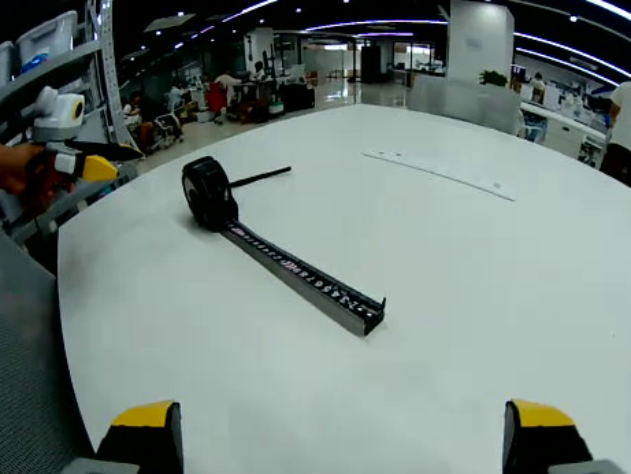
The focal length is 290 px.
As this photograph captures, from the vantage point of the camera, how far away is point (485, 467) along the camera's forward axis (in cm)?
11.2

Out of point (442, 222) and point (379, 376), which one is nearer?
point (379, 376)

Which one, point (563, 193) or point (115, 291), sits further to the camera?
point (563, 193)

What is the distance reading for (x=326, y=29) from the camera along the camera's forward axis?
5308mm

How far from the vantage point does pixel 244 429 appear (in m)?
0.155

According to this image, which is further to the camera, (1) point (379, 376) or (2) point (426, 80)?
(2) point (426, 80)

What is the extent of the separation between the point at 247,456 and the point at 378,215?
30.2 cm

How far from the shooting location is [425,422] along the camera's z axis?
14.8 cm

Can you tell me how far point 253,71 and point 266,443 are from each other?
20.467ft

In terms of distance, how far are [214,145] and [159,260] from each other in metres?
0.515

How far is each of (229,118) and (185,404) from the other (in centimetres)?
512.3

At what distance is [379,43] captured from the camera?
5277mm

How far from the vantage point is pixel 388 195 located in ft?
1.336

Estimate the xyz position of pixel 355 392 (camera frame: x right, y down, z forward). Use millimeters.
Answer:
(25, 104, 173)

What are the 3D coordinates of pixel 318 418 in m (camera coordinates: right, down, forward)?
(-0.001, 0.116, 0.160)

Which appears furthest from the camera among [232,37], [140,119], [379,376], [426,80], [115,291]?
[232,37]

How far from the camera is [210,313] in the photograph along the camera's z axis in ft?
0.802

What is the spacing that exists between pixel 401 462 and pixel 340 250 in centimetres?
21.6

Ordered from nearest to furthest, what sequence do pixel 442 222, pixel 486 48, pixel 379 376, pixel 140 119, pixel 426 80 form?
pixel 379 376 → pixel 442 222 → pixel 426 80 → pixel 140 119 → pixel 486 48

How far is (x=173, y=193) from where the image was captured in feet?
1.614

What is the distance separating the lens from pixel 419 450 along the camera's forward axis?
0.436ft

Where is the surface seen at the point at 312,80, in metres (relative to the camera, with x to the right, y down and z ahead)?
(-0.126, -3.273, 5.394)

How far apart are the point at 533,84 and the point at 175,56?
23.165 feet
